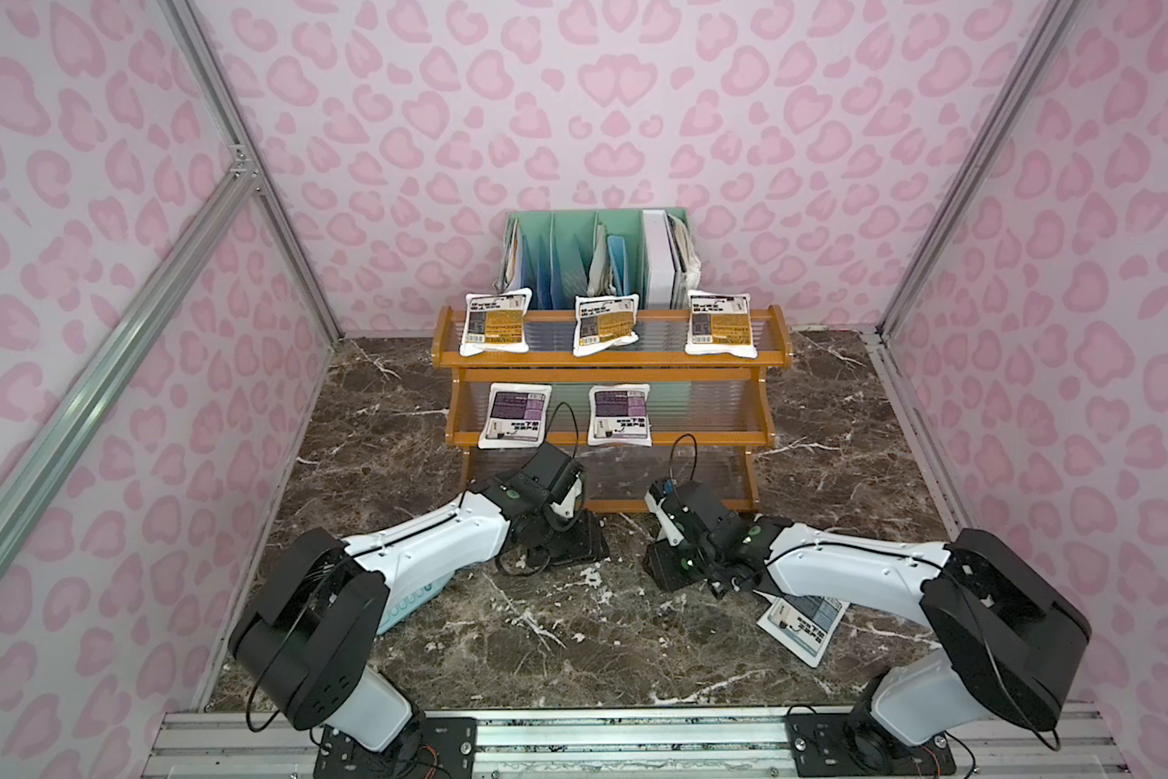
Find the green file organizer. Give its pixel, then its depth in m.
(651, 254), 0.976 m
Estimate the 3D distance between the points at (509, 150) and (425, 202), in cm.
18.7
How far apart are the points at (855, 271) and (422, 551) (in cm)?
101.9
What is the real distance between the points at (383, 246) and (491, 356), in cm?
46.9
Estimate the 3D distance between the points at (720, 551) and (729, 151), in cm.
66.4
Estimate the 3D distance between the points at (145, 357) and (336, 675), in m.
0.50
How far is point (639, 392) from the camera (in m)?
0.92
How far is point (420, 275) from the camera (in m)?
1.17
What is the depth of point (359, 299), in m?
1.21
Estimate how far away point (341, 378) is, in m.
1.17
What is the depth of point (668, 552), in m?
0.80
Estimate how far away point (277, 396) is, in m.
1.07
